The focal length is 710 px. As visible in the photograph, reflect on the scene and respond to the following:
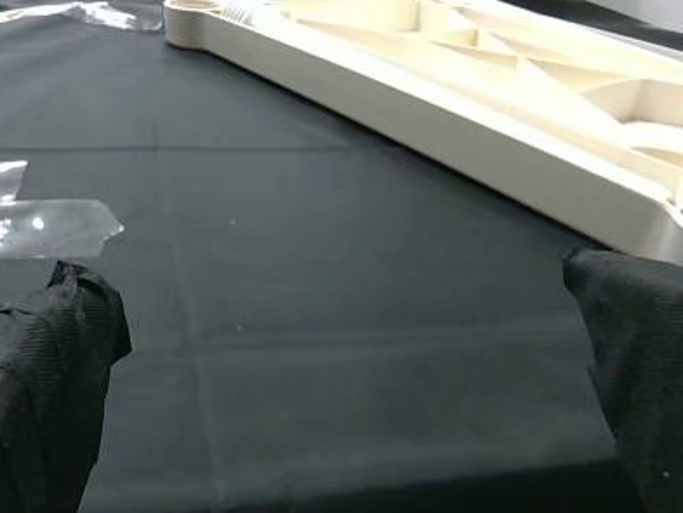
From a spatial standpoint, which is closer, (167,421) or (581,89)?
(167,421)

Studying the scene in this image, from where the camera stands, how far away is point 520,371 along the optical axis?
0.896ft

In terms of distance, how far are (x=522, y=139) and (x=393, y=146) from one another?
0.10 meters

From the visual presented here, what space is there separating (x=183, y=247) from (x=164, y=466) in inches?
5.38

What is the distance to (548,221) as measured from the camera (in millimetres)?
399

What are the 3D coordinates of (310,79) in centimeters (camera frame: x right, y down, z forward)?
(-2.2, -13.4, 53.0)

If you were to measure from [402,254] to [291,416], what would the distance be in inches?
5.11

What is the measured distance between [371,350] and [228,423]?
68 mm

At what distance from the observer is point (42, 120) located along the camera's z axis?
447 millimetres

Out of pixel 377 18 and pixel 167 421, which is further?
pixel 377 18

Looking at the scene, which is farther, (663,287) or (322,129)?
(322,129)

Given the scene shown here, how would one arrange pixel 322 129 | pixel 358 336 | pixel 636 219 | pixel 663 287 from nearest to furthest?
pixel 663 287, pixel 358 336, pixel 636 219, pixel 322 129

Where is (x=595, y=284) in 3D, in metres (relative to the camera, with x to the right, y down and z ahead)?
(0.035, 0.004, 0.098)

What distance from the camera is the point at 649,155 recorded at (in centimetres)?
39.1

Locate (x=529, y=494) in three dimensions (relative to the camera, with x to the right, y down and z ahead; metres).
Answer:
(0.057, 0.072, 0.222)

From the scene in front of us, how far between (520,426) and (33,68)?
1.521 feet

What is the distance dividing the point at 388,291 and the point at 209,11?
40.5cm

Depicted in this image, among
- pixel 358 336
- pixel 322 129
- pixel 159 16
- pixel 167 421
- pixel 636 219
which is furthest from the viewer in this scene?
pixel 159 16

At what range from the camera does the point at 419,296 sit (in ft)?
1.03

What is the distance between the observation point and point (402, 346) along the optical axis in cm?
27.9

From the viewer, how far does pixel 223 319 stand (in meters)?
0.28

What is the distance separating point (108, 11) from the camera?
0.70 meters

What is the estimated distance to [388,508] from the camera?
8.28 inches
